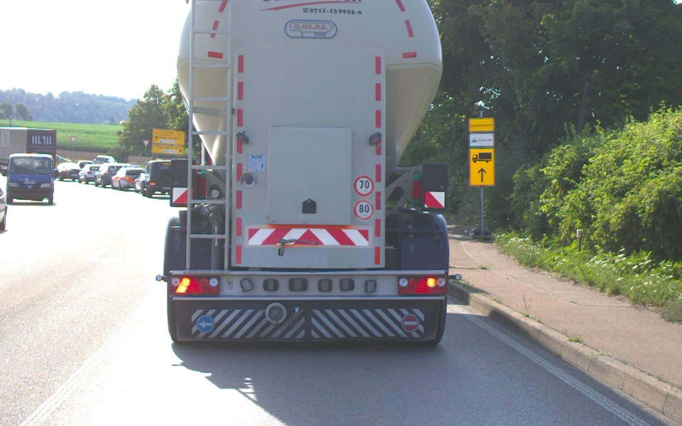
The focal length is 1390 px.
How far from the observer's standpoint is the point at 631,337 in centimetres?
1271

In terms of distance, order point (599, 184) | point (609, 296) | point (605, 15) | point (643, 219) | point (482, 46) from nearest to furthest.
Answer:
point (609, 296) → point (643, 219) → point (599, 184) → point (605, 15) → point (482, 46)

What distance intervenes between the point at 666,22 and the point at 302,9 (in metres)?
21.2

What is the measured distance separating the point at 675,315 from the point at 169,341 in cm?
519

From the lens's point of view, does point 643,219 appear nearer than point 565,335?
No

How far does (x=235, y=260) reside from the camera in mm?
11926

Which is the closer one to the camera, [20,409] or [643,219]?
[20,409]

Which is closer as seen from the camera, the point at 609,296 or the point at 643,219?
the point at 609,296

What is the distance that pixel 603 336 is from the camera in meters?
12.7

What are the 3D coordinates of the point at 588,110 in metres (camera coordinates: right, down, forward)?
(5.91, -2.44, 33.25)

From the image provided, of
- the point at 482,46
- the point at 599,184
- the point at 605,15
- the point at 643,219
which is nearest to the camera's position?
the point at 643,219

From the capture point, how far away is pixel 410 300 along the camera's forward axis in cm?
1206

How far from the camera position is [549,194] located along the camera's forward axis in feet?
92.8

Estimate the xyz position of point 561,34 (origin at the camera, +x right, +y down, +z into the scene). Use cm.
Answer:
(559, -450, 3522)

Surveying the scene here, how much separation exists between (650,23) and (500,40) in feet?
13.3

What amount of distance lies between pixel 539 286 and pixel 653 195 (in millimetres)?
1956

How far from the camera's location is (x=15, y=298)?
56.0ft

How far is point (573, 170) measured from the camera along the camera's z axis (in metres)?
25.9

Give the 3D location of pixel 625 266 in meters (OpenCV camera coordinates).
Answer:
(4.16, 0.77, 20.33)

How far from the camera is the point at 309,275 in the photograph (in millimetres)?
14096

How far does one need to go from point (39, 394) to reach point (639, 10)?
24.3 m

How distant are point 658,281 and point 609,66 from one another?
19.7 metres

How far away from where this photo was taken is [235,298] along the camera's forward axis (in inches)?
473
